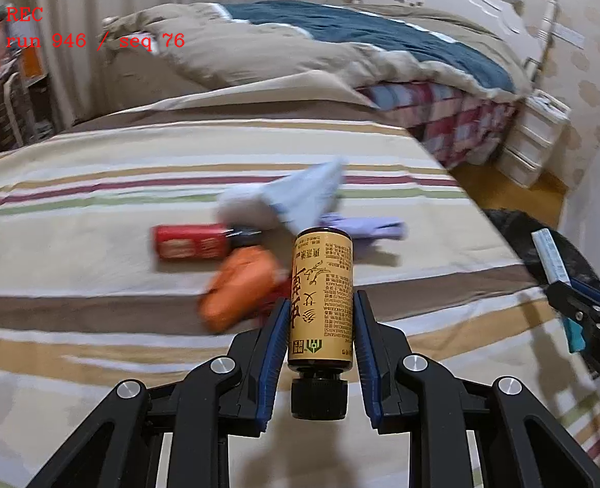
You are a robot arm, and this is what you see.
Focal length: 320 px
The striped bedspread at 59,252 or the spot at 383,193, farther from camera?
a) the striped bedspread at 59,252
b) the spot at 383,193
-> b
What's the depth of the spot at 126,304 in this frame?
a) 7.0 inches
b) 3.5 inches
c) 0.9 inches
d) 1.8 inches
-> a
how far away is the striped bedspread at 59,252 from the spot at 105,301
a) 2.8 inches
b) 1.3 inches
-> a
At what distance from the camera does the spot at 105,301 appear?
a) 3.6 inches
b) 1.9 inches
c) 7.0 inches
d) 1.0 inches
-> c
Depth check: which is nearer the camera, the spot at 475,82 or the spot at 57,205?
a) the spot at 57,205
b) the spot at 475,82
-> a
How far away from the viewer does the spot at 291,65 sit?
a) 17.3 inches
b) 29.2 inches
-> a
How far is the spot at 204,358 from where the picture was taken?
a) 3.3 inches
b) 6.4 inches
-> b
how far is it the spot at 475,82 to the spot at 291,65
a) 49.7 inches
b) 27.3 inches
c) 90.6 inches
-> b
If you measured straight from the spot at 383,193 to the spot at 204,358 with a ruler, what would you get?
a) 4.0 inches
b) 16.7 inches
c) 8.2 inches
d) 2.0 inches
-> c
